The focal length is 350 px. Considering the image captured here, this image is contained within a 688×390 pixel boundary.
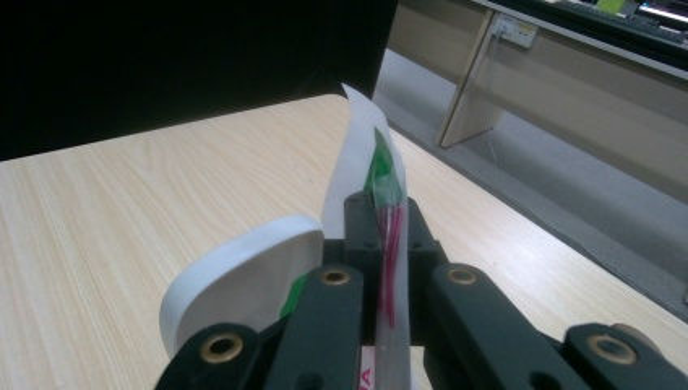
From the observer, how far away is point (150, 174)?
1.303ft

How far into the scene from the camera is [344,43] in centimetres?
124.6

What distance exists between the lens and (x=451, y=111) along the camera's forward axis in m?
1.70

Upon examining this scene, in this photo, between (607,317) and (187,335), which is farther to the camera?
(607,317)

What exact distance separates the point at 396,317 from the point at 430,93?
248.8 cm

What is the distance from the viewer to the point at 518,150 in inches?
79.72

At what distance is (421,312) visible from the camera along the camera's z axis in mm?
78

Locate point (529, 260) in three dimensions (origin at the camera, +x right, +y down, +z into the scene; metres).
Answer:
(0.215, 0.076, 0.405)

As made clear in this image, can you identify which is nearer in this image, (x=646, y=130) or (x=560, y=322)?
(x=560, y=322)

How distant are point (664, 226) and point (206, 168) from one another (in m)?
2.17

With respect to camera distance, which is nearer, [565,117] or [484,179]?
[565,117]

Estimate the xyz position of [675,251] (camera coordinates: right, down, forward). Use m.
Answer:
(1.506, 0.255, 1.590)

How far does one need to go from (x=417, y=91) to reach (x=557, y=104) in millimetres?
1091

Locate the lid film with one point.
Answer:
(374, 173)

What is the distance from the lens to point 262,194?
407mm

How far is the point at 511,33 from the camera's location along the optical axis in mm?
1408

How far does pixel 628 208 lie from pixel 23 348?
226.3 cm

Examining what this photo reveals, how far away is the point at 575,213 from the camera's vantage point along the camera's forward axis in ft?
5.45
